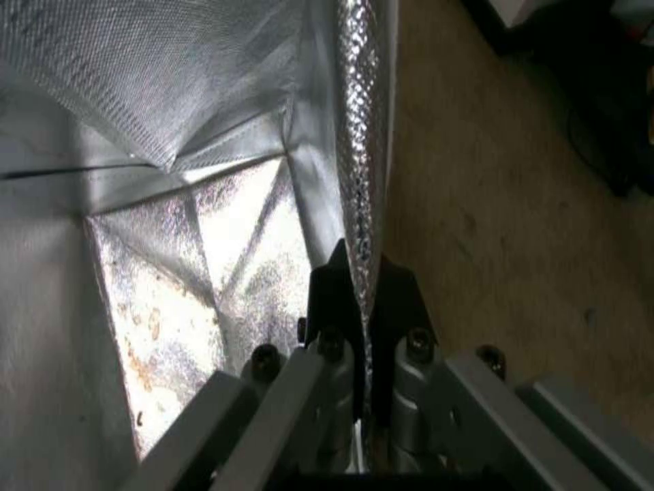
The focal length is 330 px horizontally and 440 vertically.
From the camera's point of view, is point 554,304 more than 17 inches away? Return a boolean.
=> True
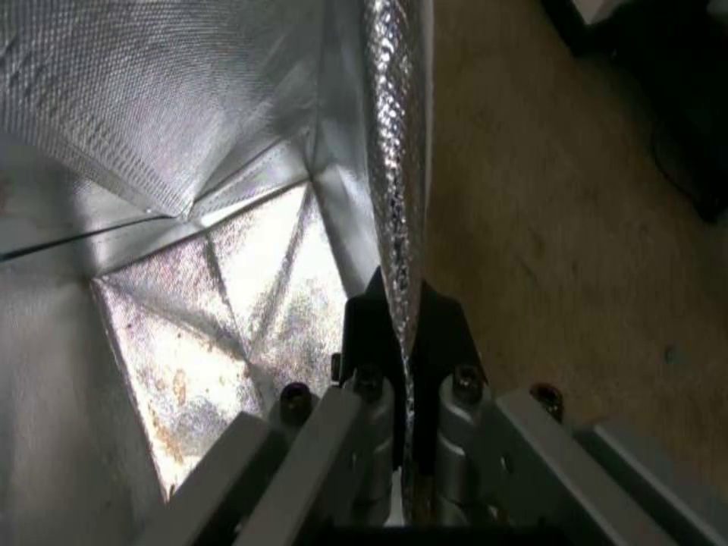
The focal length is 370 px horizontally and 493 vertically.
From the camera's point of view, is point 656,244 more than 59 inches away? Return a boolean.
=> False
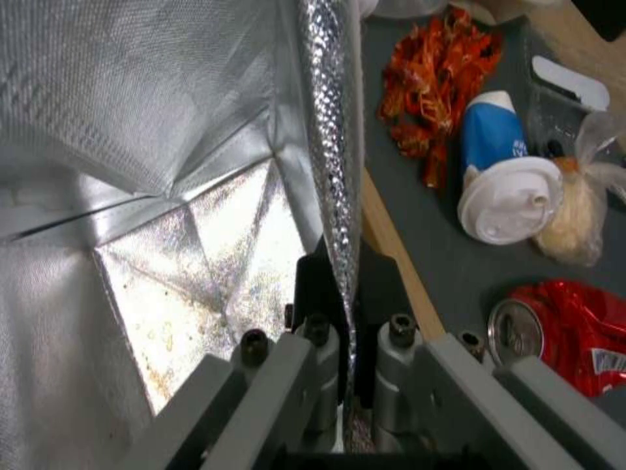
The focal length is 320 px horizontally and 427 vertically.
From the camera's point of view, is the bag at pixel 163,164 more than 20 inches away? Return a boolean.
=> False
